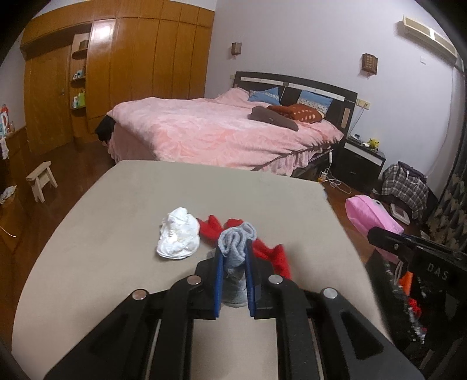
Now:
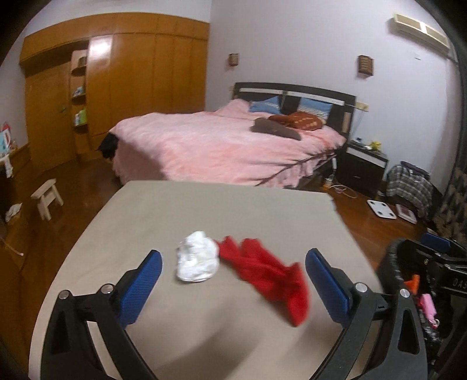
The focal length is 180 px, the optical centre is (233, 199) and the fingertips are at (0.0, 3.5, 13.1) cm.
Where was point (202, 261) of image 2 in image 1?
[182, 237]
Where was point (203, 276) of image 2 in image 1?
[182, 254]
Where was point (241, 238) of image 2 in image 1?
[225, 219]
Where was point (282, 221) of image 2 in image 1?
[270, 205]
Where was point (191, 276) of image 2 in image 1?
[170, 252]
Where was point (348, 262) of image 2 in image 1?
[336, 252]
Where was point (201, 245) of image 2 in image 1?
[182, 222]
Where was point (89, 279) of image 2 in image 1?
[71, 255]
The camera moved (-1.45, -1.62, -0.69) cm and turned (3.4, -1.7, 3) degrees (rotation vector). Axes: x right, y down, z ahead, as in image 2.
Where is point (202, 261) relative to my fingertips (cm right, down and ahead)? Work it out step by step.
Match in image 1: (182, 237)
Lens distortion: small
With the camera's turn undone = (182, 237) rotated by (-3.4, 1.7, -3) degrees = (189, 250)
Parallax in x = 189 - 202 = -13 px
Pixels from centre = 189 - 233 = -44 px
Depth = (focal length * move right - pixels from centre * move ahead) / parallax = (180 * (-1.45) - (-44) * (-0.69)) / (-13) = (-261 - 30.36) / (-13) = -291.36 / (-13) = 22.4 cm
Right of the camera ~ -4.1 cm
Down from the camera ~ 8.2 cm
From the fingertips = (right, down, depth) - fingertips = (-4.1, 8.2, 22.4) - (0.0, 3.5, 13.1) = (-4.1, 4.7, 9.3) cm
Between the fingers? no
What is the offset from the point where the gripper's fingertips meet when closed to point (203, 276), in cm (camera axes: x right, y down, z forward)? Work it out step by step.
Match in image 1: (182, 254)
Lens distortion: too large to triangulate
Estimated depth ~ 22.1 cm
Right of the camera ~ -4.0 cm
Down from the camera ~ 10.4 cm
From the fingertips = (right, down, depth) - fingertips = (-4.0, 10.4, 22.1) - (0.0, 3.5, 13.1) = (-4.0, 6.9, 9.0) cm
Between the fingers? no
